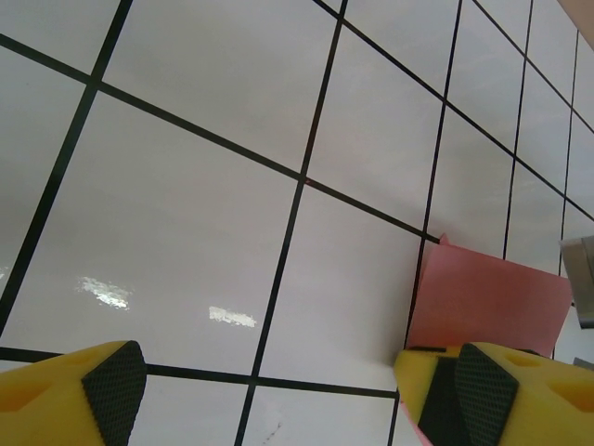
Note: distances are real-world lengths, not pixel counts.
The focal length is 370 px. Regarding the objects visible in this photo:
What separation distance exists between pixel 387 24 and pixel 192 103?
147 mm

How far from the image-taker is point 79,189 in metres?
0.134

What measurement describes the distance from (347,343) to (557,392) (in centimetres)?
13.7

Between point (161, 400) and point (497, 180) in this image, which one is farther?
point (497, 180)

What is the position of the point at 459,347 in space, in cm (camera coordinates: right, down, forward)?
(10.2, 7.6, 22.5)

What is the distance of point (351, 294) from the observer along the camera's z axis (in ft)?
0.665

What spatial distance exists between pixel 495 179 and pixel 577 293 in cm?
14.7

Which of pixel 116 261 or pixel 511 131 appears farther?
pixel 511 131

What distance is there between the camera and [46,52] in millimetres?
131

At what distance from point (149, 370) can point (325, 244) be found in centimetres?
10.1

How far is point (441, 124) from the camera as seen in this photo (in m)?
0.257

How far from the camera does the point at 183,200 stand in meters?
0.155

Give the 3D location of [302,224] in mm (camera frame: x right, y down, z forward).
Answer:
(3, 0, 188)

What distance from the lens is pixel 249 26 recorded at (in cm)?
17.7

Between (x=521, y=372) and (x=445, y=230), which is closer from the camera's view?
(x=521, y=372)

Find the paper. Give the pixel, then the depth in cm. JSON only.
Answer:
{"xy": [488, 298], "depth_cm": 22.6}

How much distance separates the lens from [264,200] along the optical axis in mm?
177

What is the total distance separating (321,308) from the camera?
191mm
